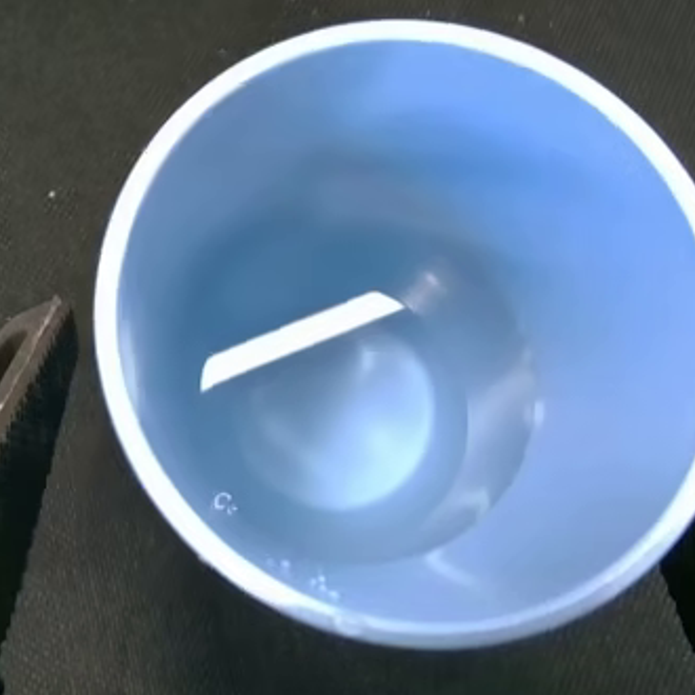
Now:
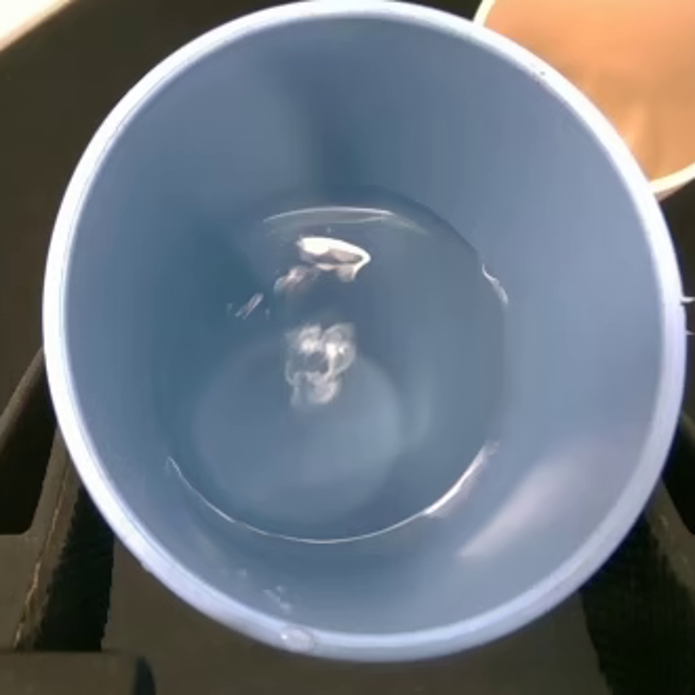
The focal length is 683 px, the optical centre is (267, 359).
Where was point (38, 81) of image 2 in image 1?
out of view
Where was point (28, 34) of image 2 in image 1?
out of view
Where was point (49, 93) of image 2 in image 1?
out of view
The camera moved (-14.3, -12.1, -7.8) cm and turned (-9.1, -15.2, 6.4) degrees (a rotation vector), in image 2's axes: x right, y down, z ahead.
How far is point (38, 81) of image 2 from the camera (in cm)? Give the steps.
Same point in image 1: out of view, so can't triangulate
Estimated depth ≈ 35.6 cm
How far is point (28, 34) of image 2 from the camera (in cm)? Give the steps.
Same point in image 1: out of view, so can't triangulate
Estimated depth ≈ 36.1 cm
